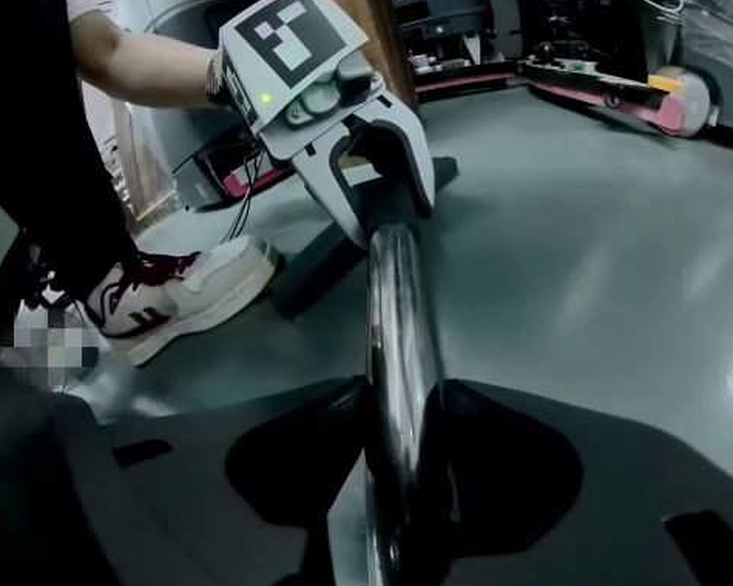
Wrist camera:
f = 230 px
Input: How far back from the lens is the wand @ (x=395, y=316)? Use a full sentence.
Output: The wand @ (x=395, y=316) has a depth from the camera of 11.4 centimeters.
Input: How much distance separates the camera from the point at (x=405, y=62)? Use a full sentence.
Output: From the lens, the point at (x=405, y=62) is about 30.3 centimeters away.
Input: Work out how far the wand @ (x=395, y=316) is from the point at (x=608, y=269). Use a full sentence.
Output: Taking depth into account, the wand @ (x=395, y=316) and the point at (x=608, y=269) are 16.9 centimeters apart.
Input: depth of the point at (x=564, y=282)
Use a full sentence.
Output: From the lens, the point at (x=564, y=282) is about 13.2 centimeters away.
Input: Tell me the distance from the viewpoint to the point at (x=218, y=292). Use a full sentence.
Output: Along the camera's viewing axis, the point at (x=218, y=292) is 23.0 centimeters out.
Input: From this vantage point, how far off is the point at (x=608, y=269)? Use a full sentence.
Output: Measured from the camera, the point at (x=608, y=269) is 12.0 centimeters away.
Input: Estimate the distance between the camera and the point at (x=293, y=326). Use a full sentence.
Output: The camera sees the point at (x=293, y=326) at a depth of 20.8 centimeters.
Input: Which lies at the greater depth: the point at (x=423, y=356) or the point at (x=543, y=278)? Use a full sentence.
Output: Comparing how far the point at (x=423, y=356) and the point at (x=543, y=278) are from the camera, the farther is the point at (x=543, y=278).
